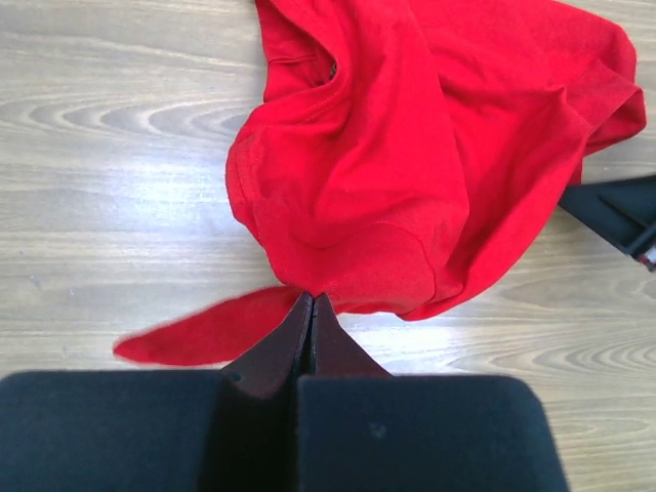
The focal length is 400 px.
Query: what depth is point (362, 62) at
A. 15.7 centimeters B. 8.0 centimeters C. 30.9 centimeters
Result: C. 30.9 centimeters
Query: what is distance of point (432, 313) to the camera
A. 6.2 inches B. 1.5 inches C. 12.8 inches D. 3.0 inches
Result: C. 12.8 inches
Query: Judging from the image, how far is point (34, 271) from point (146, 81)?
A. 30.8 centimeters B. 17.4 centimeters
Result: B. 17.4 centimeters
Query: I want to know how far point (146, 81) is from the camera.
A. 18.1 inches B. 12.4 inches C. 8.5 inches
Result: B. 12.4 inches
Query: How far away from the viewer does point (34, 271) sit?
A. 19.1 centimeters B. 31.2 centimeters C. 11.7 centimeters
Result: B. 31.2 centimeters
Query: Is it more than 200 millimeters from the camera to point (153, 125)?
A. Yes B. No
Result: A. Yes
